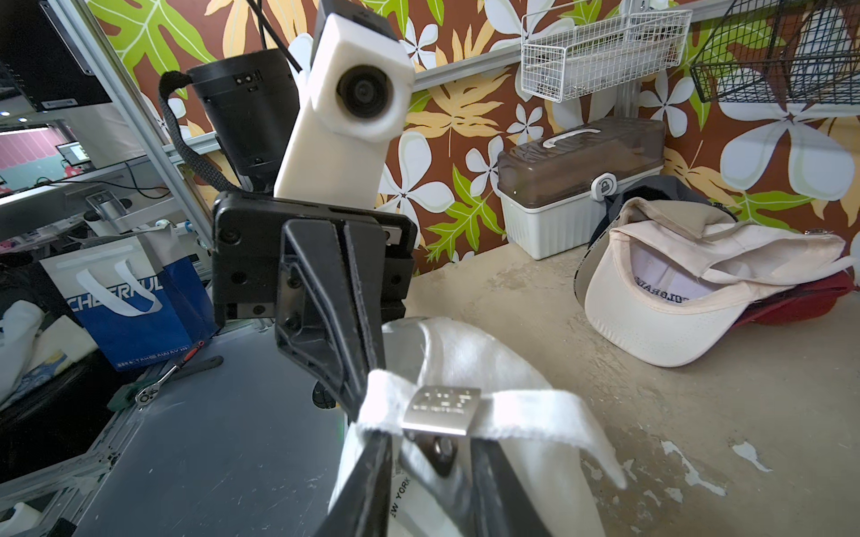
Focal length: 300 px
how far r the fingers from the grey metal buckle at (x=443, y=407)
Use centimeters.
1.7cm
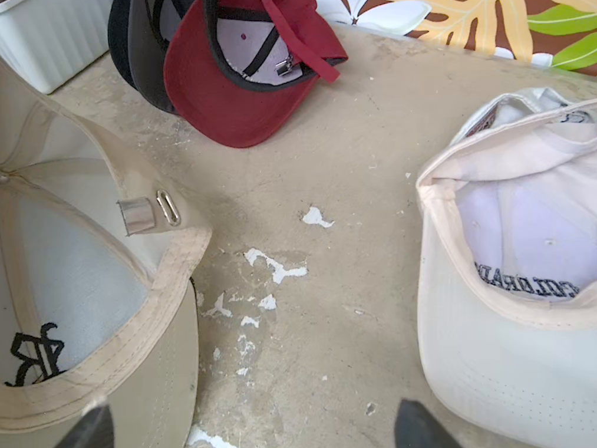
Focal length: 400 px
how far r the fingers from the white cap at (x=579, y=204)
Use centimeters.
37.8cm
